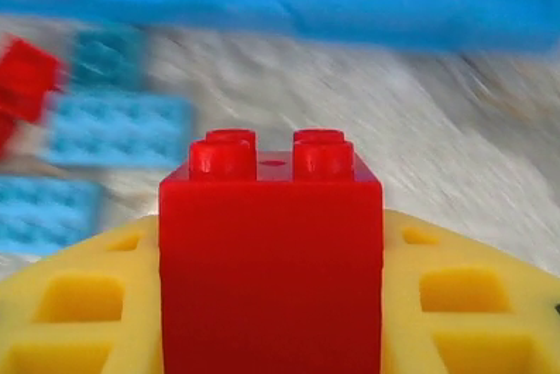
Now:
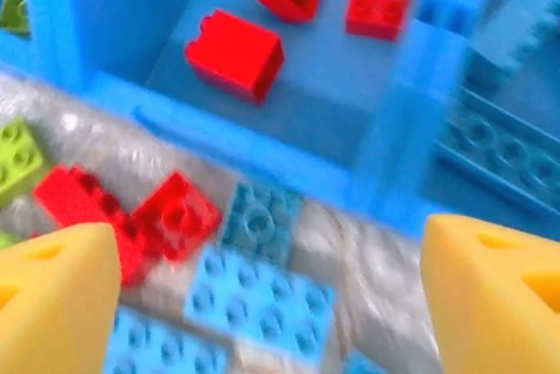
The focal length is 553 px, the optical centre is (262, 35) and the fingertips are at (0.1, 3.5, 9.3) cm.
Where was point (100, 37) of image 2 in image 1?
out of view
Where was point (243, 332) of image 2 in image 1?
[106, 158]
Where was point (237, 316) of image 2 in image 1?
[97, 148]
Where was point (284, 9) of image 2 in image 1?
out of view
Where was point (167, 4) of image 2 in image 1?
out of view
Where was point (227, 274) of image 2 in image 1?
[82, 115]
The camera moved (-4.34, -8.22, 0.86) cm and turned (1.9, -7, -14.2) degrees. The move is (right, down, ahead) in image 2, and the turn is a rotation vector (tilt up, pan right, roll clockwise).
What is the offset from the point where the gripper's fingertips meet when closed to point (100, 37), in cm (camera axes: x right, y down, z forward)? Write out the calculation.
Same point in image 1: out of view, so can't triangulate
Depth by eye ≈ 25.7 cm
Right of the camera = (x - centre x) × depth / focal length = (100 - 262) × 25.7 / 553 = -7.5 cm
Down from the camera = (y - centre y) × depth / focal length = (37 - 35) × 25.7 / 553 = 0.1 cm
From the fingertips = (right, down, depth) - fingertips = (-7.5, 0.1, 25.7) - (0.1, 3.5, 9.3) = (-7.6, -3.4, 16.4) cm
Between the fingers? no
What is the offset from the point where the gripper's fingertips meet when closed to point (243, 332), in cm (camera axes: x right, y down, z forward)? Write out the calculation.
Same point in image 1: (106, 158)
Lens distortion: small
Corrected for the turn = (106, 158) rotated by (-1.9, 7, 14.2) degrees = (149, 140)
Shift in y = 140 - 332 = -192 px
Pixels from centre = 140 - 35 = 105 px
Depth = (focal length × move down - pixels from centre × move ahead) / shift = (553 × (-8.22) - 105 × 0.86) / (-192) = (-4545.66 - 90.3) / (-192) = -4635.96 / (-192) = 24.1 cm
Right of the camera = (x - centre x) × depth / focal length = (243 - 262) × 24.1 / 553 = -0.8 cm
Down from the camera = (y - centre y) × depth / focal length = (332 - 35) × 24.1 / 553 = 12.9 cm
From the fingertips = (right, down, depth) - fingertips = (-0.8, 12.9, 24.1) - (0.1, 3.5, 9.3) = (-0.9, 9.4, 14.8) cm
Between the fingers? no
